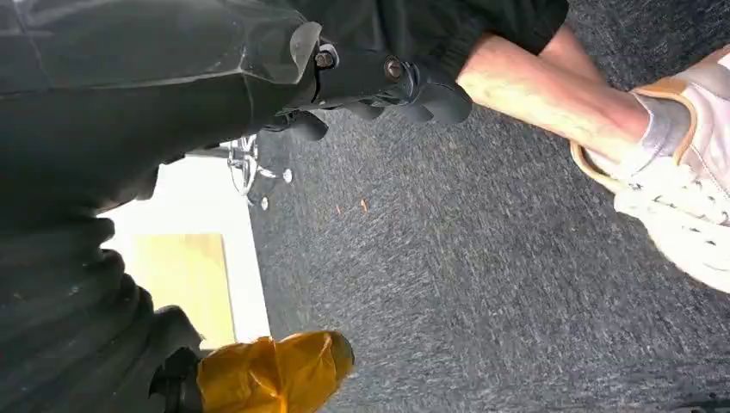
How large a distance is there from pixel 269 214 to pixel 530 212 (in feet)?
2.711

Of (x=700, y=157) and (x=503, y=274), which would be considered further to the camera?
(x=503, y=274)

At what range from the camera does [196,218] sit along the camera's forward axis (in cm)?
119.6

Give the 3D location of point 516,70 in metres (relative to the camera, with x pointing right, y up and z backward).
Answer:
(0.126, 0.115, -0.307)

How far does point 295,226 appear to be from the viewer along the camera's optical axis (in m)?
1.016

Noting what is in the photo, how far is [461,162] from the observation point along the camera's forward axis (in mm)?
601

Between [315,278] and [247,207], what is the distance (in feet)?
1.633

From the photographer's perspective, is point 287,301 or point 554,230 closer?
point 554,230

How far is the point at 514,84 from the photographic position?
1.014ft

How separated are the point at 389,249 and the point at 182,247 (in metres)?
0.746

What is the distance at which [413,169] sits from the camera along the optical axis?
2.248ft

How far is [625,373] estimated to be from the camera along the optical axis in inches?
16.15

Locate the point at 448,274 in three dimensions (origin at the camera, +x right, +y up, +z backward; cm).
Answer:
(13.7, -10.6, -61.0)

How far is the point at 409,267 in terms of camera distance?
0.678m

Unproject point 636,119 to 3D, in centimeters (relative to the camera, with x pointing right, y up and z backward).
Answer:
(20.8, 6.9, -28.3)

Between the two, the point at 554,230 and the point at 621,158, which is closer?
the point at 621,158

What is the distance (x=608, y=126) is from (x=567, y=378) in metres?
0.326

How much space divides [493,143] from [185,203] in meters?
0.995

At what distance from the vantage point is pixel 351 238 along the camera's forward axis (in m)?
0.819

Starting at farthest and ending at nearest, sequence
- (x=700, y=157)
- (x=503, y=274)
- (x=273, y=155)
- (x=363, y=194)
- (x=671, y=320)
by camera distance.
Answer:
(x=273, y=155) > (x=363, y=194) > (x=503, y=274) > (x=671, y=320) > (x=700, y=157)

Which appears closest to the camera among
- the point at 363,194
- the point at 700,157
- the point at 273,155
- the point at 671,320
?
the point at 700,157

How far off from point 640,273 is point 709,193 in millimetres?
187

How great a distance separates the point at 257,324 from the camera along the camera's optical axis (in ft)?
3.812
